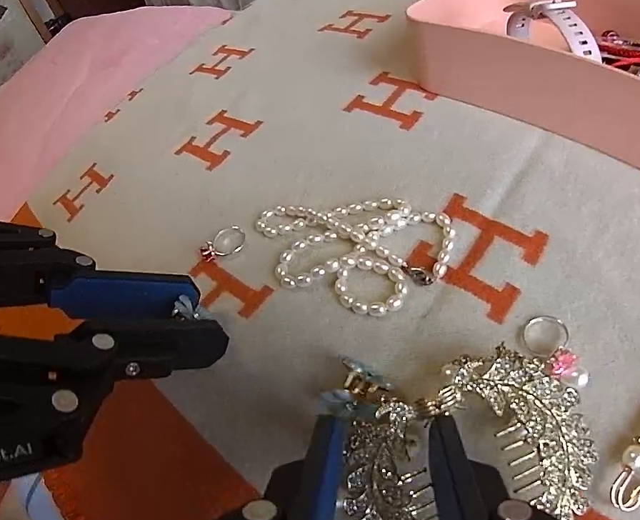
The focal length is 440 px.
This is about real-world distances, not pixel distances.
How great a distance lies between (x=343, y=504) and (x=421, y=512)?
25 millimetres

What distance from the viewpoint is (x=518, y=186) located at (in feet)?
0.577

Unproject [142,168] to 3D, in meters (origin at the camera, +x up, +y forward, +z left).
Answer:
(0.063, 0.272, 0.119)

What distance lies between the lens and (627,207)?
0.506 ft

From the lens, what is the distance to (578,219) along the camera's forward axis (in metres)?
0.158

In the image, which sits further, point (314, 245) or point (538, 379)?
point (314, 245)

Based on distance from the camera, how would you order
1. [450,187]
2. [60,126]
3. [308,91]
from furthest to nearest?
1. [60,126]
2. [308,91]
3. [450,187]

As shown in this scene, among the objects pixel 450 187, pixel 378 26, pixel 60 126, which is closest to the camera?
pixel 450 187

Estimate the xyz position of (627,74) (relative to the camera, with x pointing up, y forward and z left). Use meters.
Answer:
(0.083, 0.137, -0.122)

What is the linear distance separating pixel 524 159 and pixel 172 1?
7.242 feet

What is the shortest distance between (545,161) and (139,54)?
89.3 cm

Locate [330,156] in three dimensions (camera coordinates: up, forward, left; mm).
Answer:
(53, 219, -4)

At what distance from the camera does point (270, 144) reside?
0.787 ft

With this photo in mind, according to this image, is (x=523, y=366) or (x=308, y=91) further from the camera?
(x=308, y=91)

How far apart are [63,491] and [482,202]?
0.228 meters

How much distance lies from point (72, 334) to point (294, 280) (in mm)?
90

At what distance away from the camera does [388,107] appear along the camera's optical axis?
231 millimetres

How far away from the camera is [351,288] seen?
6.67 inches

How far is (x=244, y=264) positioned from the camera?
194mm

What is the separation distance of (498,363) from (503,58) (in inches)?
5.64

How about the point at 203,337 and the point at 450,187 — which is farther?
the point at 450,187

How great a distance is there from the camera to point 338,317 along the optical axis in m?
0.164

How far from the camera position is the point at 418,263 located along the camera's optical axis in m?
0.168
